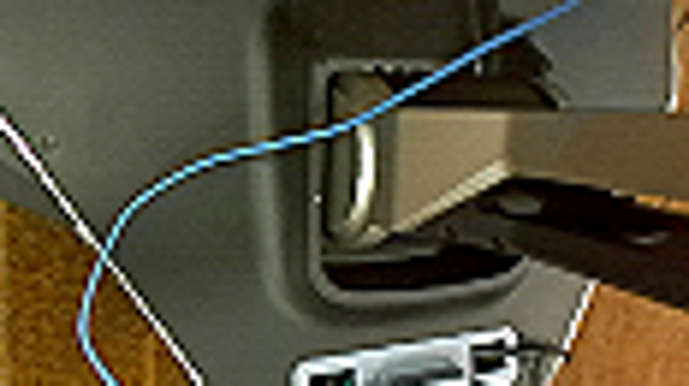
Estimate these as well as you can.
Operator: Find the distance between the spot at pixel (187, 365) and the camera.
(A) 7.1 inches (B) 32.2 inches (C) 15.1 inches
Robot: (C) 15.1 inches
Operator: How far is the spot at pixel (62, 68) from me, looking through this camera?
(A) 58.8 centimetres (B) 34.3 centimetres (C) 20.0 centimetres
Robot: (B) 34.3 centimetres
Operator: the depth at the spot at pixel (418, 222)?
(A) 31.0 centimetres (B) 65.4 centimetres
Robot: (A) 31.0 centimetres
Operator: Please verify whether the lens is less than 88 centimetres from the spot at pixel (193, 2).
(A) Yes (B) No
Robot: (A) Yes
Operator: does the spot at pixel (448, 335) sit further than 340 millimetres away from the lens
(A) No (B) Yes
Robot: (B) Yes
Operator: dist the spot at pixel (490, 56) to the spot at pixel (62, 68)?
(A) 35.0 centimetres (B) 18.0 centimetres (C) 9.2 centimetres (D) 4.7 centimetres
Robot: (A) 35.0 centimetres
